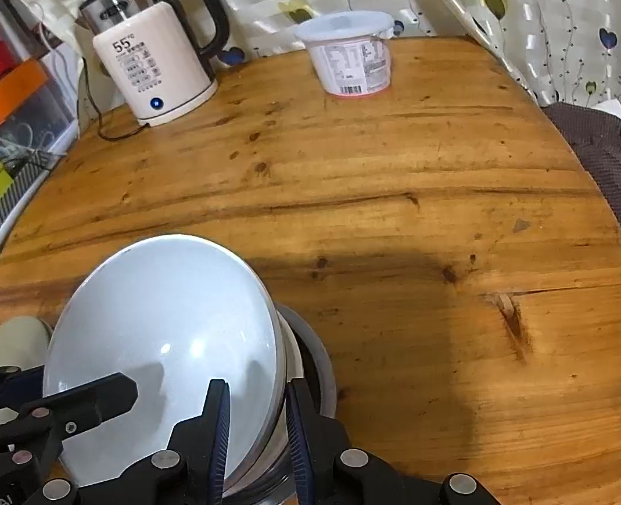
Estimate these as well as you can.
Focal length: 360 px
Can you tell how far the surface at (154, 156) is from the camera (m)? Its depth is about 0.425 meters.
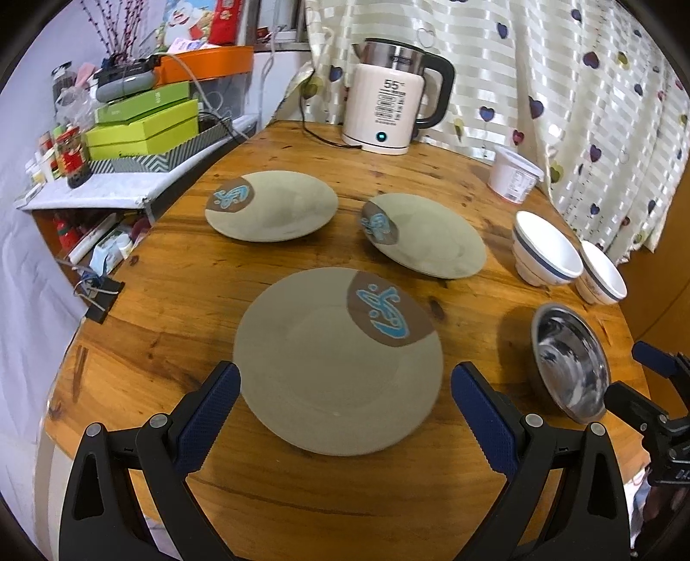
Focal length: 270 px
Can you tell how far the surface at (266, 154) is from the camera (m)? Its depth is about 0.407 meters.
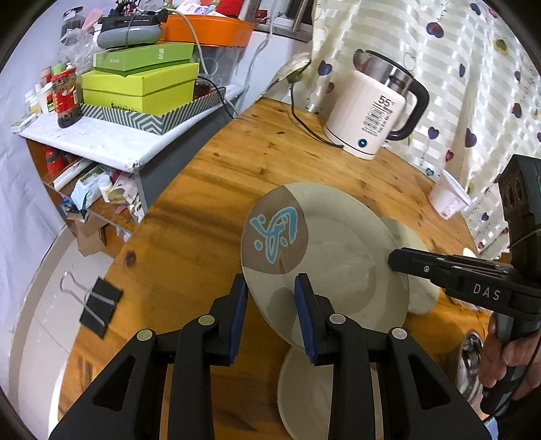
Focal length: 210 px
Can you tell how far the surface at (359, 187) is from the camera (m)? Its depth is about 0.336 meters.
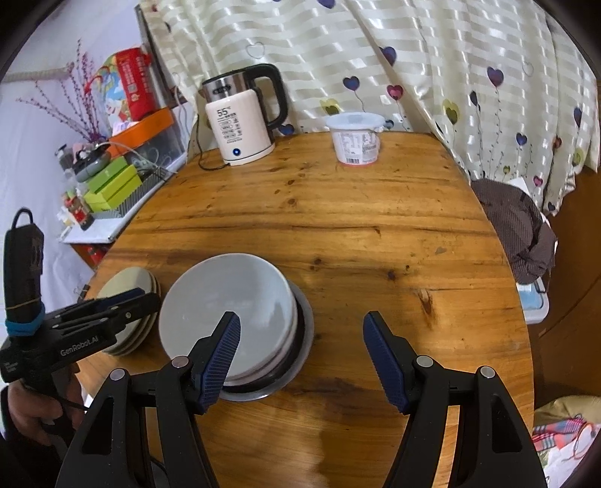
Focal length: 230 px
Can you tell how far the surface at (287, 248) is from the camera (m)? Its depth is about 0.305 meters.
